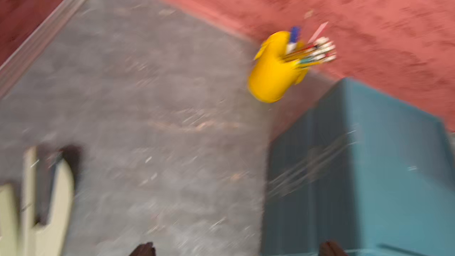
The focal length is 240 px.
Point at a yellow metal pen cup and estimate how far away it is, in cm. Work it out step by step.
Position in the image: (276, 73)
Edges: (259, 50), (290, 86)
Span in the image = √((290 − 259)² + (86 − 50)²) = 48 px
True span ≈ 9.5 cm
Distance from the camera = focal length × true span ÷ span in the image = 240 × 9.5 ÷ 48 = 47.5 cm
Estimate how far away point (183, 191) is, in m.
0.405
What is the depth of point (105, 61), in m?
0.462
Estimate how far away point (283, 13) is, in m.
0.601
